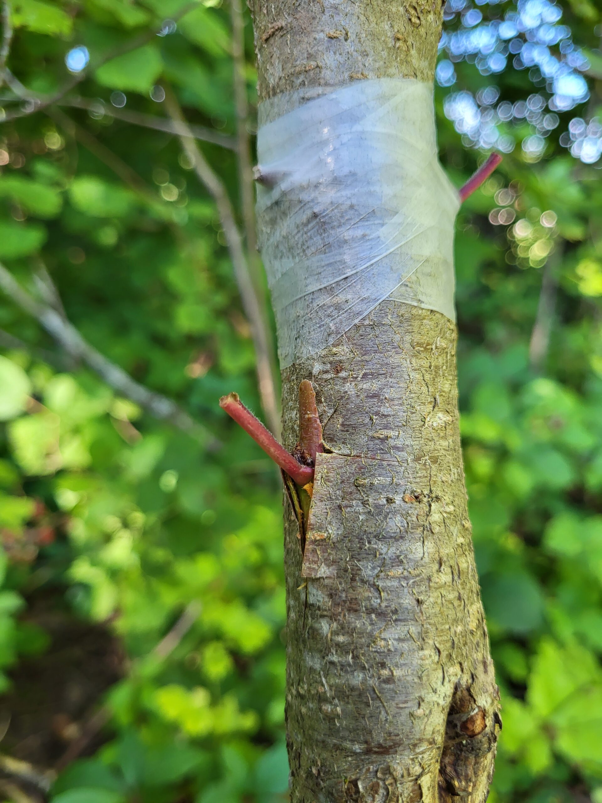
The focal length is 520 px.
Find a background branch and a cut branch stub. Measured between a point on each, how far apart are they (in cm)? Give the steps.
Background branch: pixel (237, 263), depth ≈ 23.6 cm
Cut branch stub: pixel (266, 439), depth ≈ 7.4 cm
Offset across the image ≈ 7.2 cm
Depth offset = 23.6 - 7.4 = 16.2 cm
Distance = √(offset across the image² + depth offset²) = √(7.2² + 16.2²) = 17.7 cm
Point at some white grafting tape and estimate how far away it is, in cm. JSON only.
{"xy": [353, 209], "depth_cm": 8.4}
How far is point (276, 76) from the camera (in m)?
0.088
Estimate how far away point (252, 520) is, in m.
0.251
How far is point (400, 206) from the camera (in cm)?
8.6
